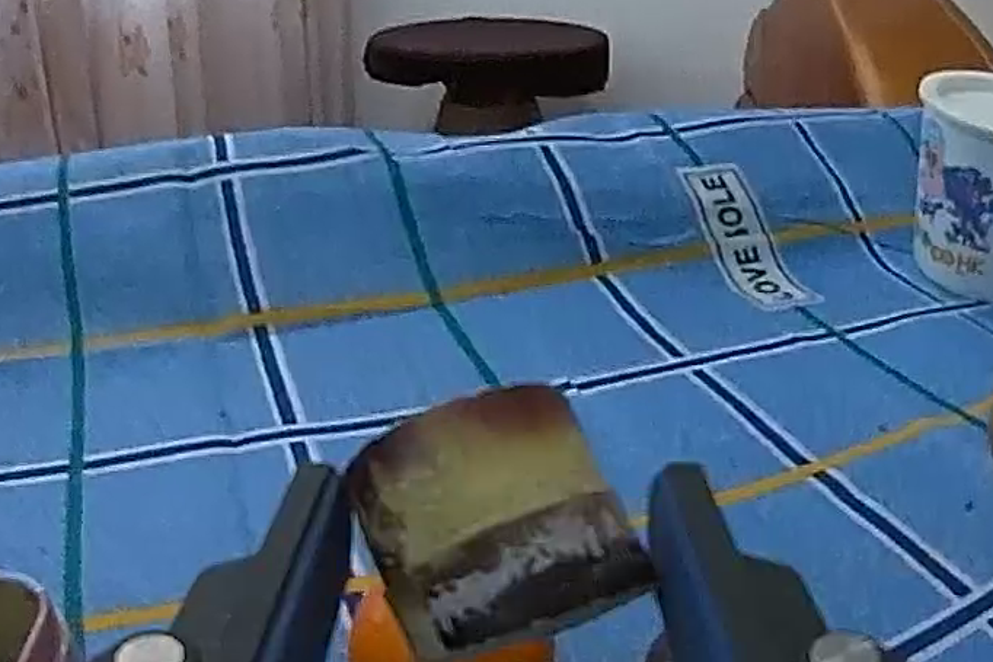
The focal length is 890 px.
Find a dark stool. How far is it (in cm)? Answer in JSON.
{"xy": [494, 66], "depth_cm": 202.5}
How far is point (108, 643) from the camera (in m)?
0.203
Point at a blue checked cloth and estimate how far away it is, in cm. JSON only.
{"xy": [73, 374], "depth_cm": 32.3}
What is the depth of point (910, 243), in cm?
45.0
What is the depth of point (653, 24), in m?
2.430
